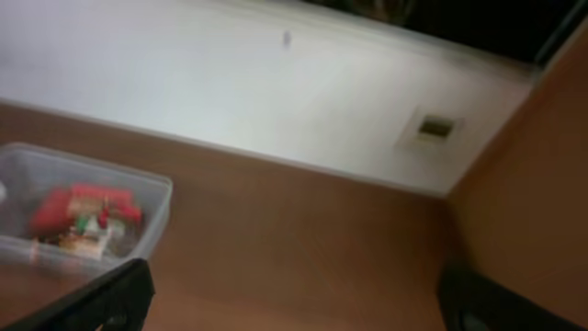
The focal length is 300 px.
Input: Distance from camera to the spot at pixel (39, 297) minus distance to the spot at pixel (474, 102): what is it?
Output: -9.2 inches
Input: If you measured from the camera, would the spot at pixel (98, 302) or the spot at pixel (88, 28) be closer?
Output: The spot at pixel (98, 302)
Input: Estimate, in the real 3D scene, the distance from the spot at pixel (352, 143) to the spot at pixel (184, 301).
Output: 21.2 inches
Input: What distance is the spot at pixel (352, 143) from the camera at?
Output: 31.6 inches
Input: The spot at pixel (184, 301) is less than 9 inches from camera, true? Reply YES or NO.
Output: NO
